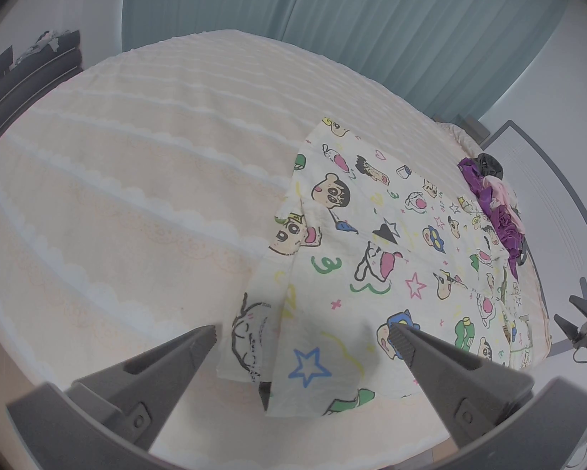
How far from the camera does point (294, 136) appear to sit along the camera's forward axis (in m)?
0.232

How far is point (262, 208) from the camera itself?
158mm

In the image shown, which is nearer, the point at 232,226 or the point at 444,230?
the point at 232,226

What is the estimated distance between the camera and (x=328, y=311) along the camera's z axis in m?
0.112

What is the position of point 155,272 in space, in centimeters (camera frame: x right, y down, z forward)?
(-9.2, 2.4, 10.6)

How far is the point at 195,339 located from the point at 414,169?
1.388 ft

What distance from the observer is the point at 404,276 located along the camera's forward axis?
143mm

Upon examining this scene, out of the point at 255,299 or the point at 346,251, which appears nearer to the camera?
the point at 255,299

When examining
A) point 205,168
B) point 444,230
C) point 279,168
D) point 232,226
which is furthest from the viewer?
point 444,230

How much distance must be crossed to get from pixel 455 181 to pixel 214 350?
0.655m

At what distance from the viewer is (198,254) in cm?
12.2

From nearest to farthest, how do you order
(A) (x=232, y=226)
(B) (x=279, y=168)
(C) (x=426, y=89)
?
1. (A) (x=232, y=226)
2. (B) (x=279, y=168)
3. (C) (x=426, y=89)

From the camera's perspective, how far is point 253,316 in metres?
0.093

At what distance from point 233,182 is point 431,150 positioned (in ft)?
2.053

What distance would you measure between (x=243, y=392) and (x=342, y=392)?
60mm

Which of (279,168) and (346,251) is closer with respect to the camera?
(346,251)

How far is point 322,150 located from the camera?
231mm

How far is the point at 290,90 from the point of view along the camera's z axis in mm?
320

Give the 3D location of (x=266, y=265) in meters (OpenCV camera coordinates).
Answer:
(-0.018, 0.020, 0.122)

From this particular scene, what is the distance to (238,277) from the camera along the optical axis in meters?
0.123

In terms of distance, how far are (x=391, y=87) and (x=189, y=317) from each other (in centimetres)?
170.0

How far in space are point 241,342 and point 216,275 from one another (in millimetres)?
51

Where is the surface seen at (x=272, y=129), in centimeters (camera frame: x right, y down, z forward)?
(-2.8, -14.0, 22.6)
